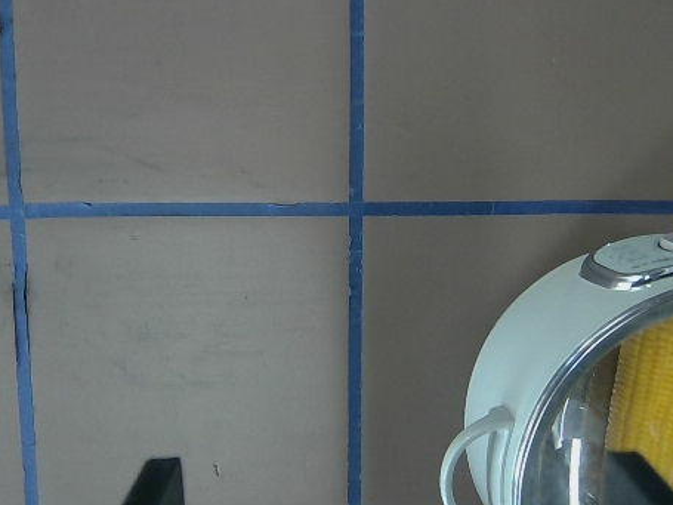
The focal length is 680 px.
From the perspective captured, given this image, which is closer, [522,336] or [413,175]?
[522,336]

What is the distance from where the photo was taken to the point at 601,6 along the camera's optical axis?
0.467 metres

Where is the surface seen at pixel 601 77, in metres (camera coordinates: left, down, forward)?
(-0.186, -0.122, 0.475)

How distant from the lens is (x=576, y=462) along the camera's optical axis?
467mm

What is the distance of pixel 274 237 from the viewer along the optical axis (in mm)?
489

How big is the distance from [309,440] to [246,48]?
28.7 centimetres

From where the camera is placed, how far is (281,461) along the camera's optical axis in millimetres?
516

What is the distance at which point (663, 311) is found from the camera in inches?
14.47

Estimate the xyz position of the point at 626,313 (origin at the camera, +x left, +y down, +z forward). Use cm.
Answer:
(-15.4, 3.2, 36.5)

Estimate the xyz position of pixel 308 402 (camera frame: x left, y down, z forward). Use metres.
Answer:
(0.021, 0.110, 0.509)

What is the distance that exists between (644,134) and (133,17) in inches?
14.40

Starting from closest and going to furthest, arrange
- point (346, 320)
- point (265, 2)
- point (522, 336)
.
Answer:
point (522, 336) → point (265, 2) → point (346, 320)

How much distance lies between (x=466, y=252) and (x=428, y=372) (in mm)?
93

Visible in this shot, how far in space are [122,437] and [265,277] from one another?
0.160 meters

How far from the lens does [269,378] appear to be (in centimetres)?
50.5

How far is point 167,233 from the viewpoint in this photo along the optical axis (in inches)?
19.17

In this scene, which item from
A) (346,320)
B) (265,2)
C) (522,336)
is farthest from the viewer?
(346,320)

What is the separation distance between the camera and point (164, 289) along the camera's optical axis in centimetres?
49.3

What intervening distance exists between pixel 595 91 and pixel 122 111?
33.2 centimetres

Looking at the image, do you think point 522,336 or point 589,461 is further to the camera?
point 589,461

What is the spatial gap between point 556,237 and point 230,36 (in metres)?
0.271

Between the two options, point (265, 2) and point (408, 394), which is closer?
point (265, 2)

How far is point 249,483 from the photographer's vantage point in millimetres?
518
